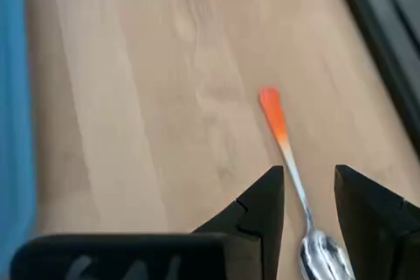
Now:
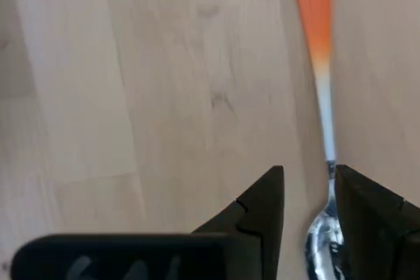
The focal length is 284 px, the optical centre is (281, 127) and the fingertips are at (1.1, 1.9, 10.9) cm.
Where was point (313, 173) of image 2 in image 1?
[293, 212]
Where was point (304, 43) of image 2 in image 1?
[271, 133]
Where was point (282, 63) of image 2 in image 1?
[260, 146]
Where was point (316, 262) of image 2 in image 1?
[312, 266]
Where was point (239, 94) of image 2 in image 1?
[236, 167]
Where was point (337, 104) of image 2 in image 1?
[299, 166]
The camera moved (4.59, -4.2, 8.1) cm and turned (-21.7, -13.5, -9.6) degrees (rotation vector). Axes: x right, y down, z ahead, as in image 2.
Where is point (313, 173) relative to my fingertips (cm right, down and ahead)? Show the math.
In image 1: (293, 212)
Lens distortion: small
Corrected for the turn = (293, 212) rotated by (21.7, 13.5, 9.6) degrees = (355, 109)
Parallax in y = 109 - 173 = -64 px
Pixels from centre = 109 - 127 = -18 px
Depth = (focal length × move down - pixels from centre × move ahead) / parallax = (284 × (-4.2) - (-18) × 8.1) / (-64) = (-1192.8 - (-145.8)) / (-64) = -1047 / (-64) = 16.4 cm
Right of the camera = (x - centre x) × depth / focal length = (313 - 281) × 16.4 / 284 = 1.8 cm
Down from the camera = (y - centre y) × depth / focal length = (173 - 127) × 16.4 / 284 = 2.7 cm
Offset = (right, down, depth) - fingertips = (1.8, 2.7, 16.4) - (1.1, 1.9, 10.9) = (0.7, 0.8, 5.5) cm
If I closed now, would that point be between the fingertips? no
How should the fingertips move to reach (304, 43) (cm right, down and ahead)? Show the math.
In image 1: (271, 133)
Lens distortion: small
Corrected for the turn = (271, 133) rotated by (21.7, 13.5, 9.6) degrees = (350, 24)
Parallax in x = 350 - 304 = 46 px
Pixels from centre = 350 - 281 = 69 px
Depth = (focal length × move right - pixels from centre × move ahead) / parallax = (284 × 4.59 - 69 × 8.1) / 46 = (1303.56 - 558.9) / 46 = 744.66 / 46 = 16.2 cm
Right of the camera = (x - centre x) × depth / focal length = (304 - 281) × 16.2 / 284 = 1.3 cm
Down from the camera = (y - centre y) × depth / focal length = (43 - 127) × 16.2 / 284 = -4.8 cm
Offset = (right, down, depth) - fingertips = (1.3, -4.8, 16.2) - (1.1, 1.9, 10.9) = (0.2, -6.7, 5.3) cm
If I closed now, would that point be between the fingertips? no
